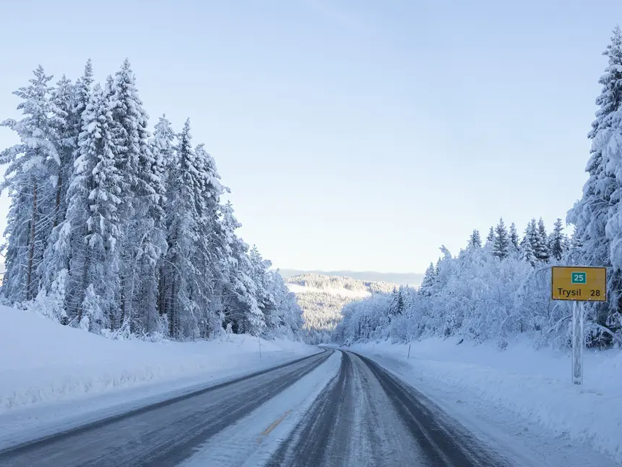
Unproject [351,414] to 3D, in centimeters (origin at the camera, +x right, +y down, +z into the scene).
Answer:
(94, 421, 1039)

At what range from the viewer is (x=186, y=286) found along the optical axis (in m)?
31.6

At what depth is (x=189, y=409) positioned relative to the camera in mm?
9864

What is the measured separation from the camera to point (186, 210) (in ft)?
101

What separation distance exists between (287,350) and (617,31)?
39502mm

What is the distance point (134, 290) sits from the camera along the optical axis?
29041mm

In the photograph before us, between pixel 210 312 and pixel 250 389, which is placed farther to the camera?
pixel 210 312

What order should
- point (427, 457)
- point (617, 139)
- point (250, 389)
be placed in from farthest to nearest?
point (617, 139) > point (250, 389) > point (427, 457)

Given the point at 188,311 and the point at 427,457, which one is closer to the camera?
the point at 427,457

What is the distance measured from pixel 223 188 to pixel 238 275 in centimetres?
958

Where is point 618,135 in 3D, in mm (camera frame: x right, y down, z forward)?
(14746, -4712, 22067)

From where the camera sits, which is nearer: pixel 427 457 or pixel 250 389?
pixel 427 457

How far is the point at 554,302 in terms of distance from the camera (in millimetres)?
29275

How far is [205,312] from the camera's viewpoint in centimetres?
3406

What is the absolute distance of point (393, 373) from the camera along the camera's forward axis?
2540 centimetres

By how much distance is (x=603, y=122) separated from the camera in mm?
24083

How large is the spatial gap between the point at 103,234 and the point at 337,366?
15724 millimetres

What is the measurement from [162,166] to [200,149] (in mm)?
5319

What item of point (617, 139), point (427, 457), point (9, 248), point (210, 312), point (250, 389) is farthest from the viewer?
point (210, 312)

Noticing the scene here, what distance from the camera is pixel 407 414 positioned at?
10.9 m

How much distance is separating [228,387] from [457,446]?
8.33 metres

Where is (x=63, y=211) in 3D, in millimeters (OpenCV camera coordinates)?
(-14743, -1320, 25590)

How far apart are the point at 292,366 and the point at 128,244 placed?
12747mm
